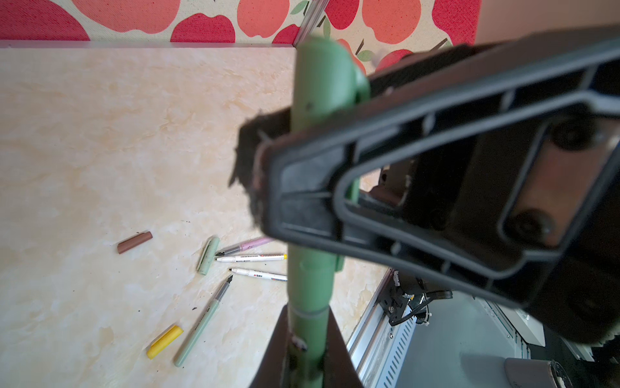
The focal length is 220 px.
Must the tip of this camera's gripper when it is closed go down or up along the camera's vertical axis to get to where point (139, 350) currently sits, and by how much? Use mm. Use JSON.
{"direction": "down", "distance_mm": 140}

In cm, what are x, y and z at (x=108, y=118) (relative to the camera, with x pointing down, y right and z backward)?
(-11.3, -33.5, -36.9)

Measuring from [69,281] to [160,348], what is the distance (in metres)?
0.14

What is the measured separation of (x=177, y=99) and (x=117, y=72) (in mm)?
103

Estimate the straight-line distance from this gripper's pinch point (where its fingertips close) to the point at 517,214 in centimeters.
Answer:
8.1

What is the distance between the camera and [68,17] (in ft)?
1.26

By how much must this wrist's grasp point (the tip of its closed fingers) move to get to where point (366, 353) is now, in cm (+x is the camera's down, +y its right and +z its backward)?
(25.5, 12.4, -34.0)

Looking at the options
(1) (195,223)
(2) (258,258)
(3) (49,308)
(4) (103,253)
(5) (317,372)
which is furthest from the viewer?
(2) (258,258)

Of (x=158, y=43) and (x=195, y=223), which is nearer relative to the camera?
(x=195, y=223)

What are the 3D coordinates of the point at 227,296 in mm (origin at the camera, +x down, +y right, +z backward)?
(161, -125, -352)

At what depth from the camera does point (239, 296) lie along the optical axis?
35.9 centimetres

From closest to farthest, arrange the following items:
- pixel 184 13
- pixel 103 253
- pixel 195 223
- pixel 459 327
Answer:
pixel 103 253 < pixel 195 223 < pixel 184 13 < pixel 459 327

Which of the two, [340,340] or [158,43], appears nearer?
[340,340]

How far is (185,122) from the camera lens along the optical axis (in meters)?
0.44

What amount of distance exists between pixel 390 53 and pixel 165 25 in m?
0.60

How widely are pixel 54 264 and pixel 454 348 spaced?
2.696ft

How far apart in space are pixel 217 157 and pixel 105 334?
0.30 m

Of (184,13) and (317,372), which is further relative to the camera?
(184,13)

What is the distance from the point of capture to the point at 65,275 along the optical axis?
0.27 m

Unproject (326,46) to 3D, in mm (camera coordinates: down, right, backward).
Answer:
(-24, 4, -38)

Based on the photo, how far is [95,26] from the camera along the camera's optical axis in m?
0.42

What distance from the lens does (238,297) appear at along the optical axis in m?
0.36

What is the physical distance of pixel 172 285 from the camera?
32.1cm

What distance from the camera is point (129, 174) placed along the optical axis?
351 millimetres

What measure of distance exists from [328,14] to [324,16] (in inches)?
0.62

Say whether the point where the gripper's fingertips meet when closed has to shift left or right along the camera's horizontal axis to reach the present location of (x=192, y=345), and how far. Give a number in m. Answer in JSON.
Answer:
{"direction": "left", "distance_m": 0.156}

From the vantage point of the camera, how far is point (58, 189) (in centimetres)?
29.9
